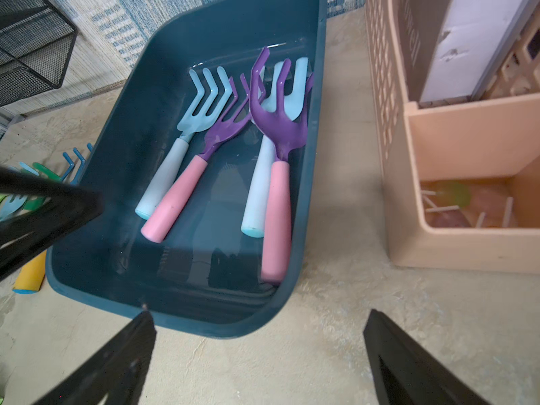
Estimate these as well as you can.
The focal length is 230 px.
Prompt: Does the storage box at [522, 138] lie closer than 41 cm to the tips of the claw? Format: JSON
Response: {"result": true}

